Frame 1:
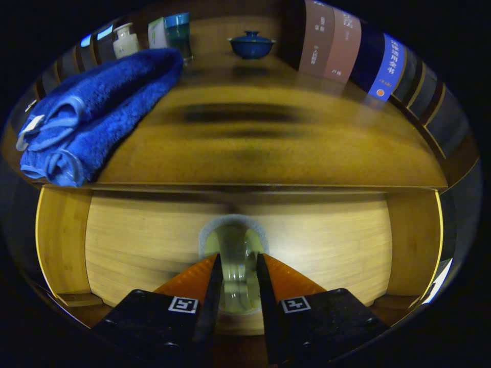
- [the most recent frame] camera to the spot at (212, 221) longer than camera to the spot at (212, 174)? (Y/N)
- Y.
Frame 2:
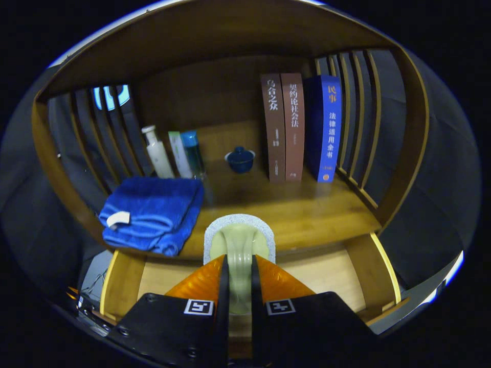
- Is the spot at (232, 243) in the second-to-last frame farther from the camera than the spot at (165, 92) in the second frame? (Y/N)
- N.
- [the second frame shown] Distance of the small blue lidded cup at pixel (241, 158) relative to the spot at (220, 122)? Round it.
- 17 centimeters.
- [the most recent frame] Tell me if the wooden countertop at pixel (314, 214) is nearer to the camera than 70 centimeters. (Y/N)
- Y.
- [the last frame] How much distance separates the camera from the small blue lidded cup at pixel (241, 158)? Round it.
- 42 centimeters.
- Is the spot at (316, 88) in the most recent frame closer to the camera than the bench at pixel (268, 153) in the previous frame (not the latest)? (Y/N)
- N.
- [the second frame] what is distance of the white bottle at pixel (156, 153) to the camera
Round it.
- 40 centimeters.
